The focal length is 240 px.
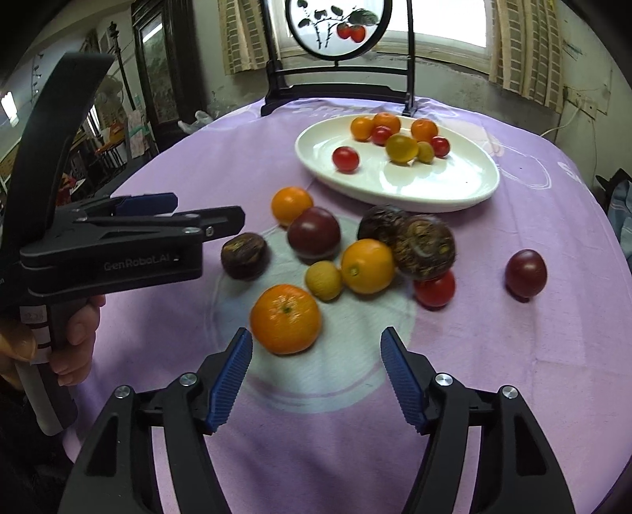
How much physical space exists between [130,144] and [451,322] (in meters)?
2.22

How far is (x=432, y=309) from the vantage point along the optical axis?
158mm

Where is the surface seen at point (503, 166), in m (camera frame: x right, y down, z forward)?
(0.287, -0.158, 0.269)

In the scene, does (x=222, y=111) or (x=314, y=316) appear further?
(x=222, y=111)

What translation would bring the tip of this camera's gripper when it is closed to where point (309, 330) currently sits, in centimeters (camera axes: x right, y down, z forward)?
(-0.6, -0.2, 0.8)

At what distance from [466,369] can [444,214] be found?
0.507 feet

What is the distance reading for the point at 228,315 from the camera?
0.17 m

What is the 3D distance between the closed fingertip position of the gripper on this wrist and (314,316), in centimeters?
1.4

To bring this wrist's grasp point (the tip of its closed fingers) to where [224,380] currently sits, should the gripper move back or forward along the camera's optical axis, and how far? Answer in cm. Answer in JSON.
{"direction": "back", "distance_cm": 5.1}

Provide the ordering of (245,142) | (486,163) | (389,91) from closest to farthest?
(486,163) → (245,142) → (389,91)

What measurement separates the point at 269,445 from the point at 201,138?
0.54 meters

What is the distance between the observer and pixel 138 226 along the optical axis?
0.247ft

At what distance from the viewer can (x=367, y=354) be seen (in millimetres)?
144

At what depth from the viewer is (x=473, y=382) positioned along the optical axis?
0.392ft

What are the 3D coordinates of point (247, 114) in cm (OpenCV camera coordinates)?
(-17.7, -39.3, 51.1)

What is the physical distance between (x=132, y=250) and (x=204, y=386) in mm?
56

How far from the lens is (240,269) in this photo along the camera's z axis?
0.18 m

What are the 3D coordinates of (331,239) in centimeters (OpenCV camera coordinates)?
(1.0, -2.2, 17.8)

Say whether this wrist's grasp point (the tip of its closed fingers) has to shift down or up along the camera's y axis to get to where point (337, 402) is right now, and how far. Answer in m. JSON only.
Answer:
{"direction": "down", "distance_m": 0.041}

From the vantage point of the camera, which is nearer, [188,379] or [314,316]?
[188,379]

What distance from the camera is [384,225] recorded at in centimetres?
16.5

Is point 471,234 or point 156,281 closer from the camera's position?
point 156,281

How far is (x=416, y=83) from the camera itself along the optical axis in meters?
0.79

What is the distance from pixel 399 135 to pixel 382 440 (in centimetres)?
30.2

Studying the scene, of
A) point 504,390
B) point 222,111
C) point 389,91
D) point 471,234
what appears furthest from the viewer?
point 222,111

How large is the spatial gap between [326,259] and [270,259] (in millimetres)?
47

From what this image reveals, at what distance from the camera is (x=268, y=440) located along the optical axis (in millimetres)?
113
